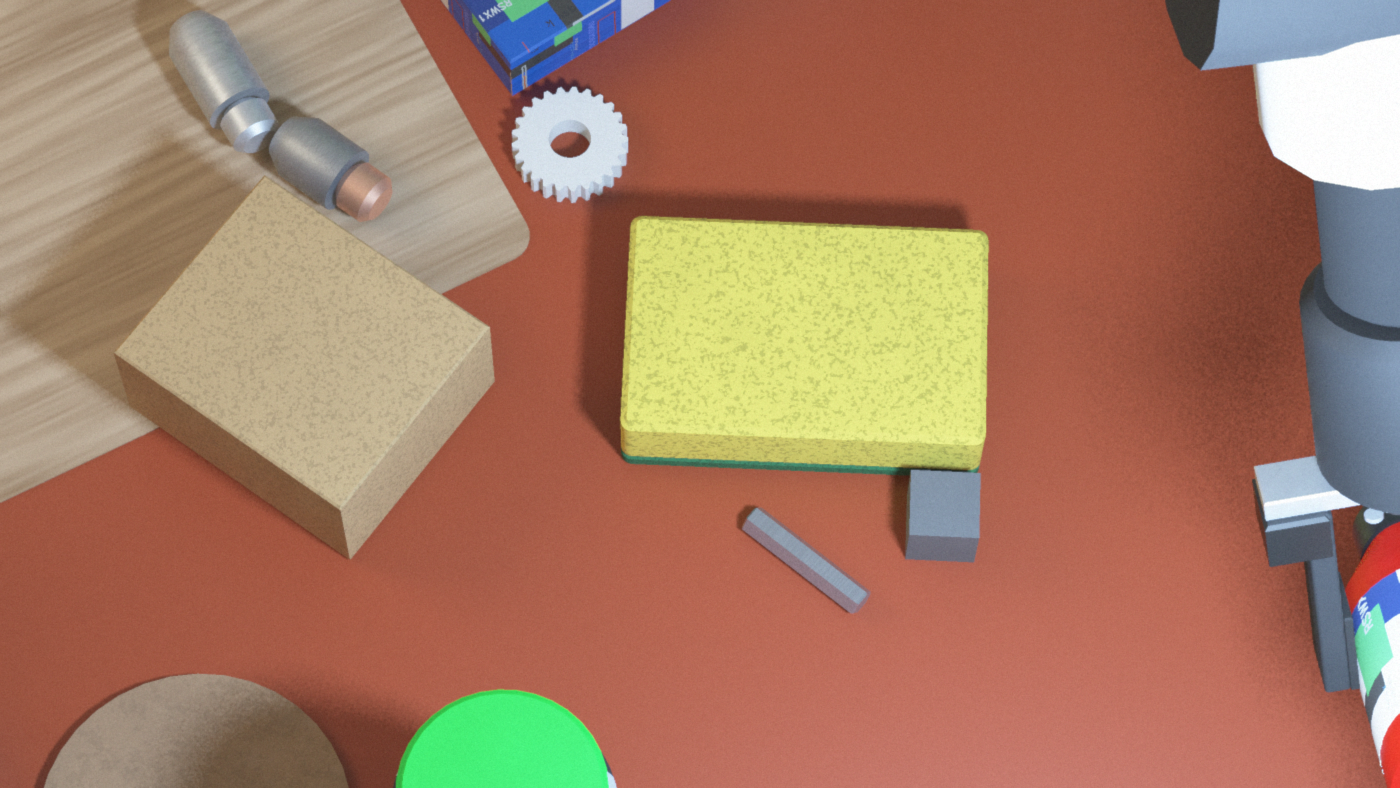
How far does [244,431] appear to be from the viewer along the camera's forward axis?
1.247 m

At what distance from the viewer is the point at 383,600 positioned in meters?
1.274

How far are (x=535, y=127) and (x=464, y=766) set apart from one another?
0.860 feet

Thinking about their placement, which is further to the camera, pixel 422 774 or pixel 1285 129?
pixel 422 774

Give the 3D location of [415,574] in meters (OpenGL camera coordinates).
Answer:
(-0.090, -0.057, -1.278)

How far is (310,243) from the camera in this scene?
4.171 feet

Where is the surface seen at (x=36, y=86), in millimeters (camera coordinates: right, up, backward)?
(-220, 102, -1342)

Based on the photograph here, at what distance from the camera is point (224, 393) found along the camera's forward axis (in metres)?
1.251

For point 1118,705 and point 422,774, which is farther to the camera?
point 1118,705

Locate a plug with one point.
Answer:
(222, 80)

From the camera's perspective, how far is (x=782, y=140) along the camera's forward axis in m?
1.338

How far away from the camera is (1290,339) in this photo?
131.3 cm

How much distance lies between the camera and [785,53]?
1.351 m

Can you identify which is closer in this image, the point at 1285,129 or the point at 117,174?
the point at 1285,129

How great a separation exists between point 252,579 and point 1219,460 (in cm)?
31.0

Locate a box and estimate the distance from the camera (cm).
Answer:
[306,366], 125.5 cm

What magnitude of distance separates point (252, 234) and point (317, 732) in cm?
15.8

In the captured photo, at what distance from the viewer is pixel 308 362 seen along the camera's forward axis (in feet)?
4.120

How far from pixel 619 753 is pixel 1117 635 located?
6.34 inches
